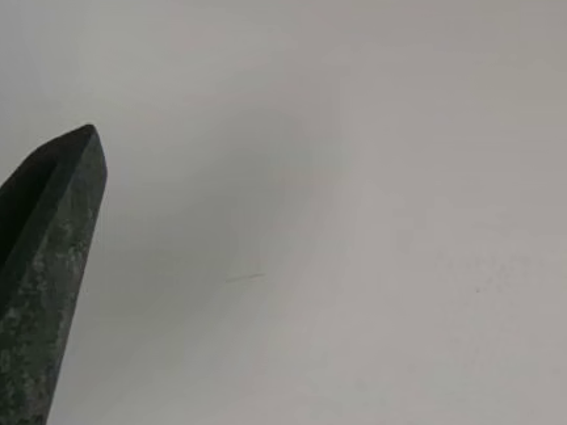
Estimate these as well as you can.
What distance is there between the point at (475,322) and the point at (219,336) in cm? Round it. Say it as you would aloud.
Eight centimetres
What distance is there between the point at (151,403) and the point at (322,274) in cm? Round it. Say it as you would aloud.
Seven centimetres
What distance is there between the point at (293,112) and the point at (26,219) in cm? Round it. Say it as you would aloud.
Nineteen centimetres
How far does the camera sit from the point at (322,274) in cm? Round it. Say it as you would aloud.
Twenty-eight centimetres
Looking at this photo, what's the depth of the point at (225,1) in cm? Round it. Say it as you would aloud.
Thirty centimetres
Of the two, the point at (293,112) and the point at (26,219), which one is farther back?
The point at (293,112)
